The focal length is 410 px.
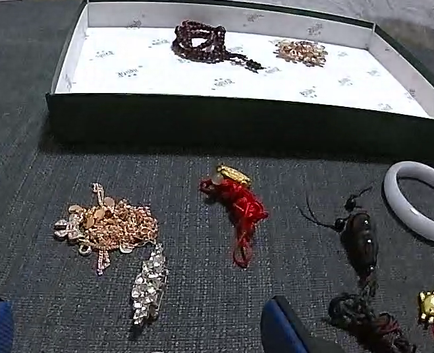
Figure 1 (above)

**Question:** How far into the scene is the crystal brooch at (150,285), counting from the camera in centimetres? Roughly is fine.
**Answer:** 16

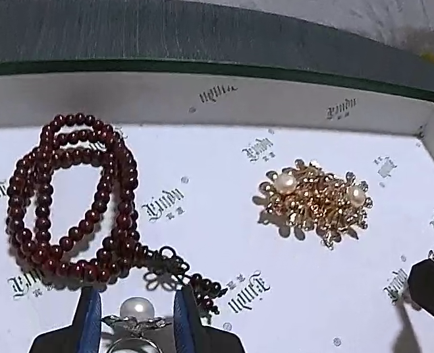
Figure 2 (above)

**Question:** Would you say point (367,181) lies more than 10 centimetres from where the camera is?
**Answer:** yes

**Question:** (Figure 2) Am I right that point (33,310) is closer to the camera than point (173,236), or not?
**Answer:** yes

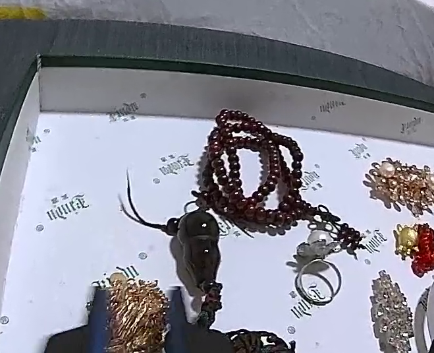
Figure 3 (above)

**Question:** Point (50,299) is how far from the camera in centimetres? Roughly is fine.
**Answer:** 13

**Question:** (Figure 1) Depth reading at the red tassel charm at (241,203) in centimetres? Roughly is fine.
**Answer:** 21

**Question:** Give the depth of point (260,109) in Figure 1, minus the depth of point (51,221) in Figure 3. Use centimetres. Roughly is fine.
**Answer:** 8

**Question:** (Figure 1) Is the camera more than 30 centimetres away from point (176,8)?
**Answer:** yes

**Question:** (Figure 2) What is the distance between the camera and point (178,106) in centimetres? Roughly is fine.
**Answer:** 18

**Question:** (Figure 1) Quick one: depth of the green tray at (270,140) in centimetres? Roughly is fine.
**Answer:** 26

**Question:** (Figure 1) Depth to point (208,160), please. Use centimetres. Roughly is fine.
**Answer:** 24

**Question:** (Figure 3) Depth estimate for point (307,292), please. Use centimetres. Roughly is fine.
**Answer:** 16

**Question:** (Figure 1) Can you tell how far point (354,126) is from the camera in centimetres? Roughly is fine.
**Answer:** 26

